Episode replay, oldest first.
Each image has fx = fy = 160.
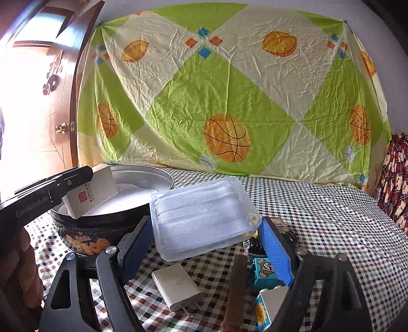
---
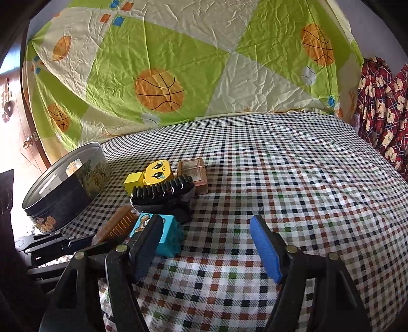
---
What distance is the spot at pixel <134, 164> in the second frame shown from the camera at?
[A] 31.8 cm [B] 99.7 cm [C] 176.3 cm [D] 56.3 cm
[A] 31.8 cm
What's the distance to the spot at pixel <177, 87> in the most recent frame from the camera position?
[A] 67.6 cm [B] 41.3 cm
[B] 41.3 cm
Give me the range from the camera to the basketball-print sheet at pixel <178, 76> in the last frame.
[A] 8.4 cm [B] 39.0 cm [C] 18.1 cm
[B] 39.0 cm
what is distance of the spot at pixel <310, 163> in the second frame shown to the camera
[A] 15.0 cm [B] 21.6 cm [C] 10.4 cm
[B] 21.6 cm
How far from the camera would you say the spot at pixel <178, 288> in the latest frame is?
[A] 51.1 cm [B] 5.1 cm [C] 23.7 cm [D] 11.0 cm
[D] 11.0 cm
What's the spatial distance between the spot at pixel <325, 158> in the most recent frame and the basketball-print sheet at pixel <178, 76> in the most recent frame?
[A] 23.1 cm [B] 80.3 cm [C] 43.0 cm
[C] 43.0 cm
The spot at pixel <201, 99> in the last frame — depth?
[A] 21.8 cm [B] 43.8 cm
[B] 43.8 cm
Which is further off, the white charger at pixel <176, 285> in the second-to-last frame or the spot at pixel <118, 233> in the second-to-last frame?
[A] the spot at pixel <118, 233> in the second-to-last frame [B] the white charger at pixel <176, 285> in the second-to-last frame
[A] the spot at pixel <118, 233> in the second-to-last frame
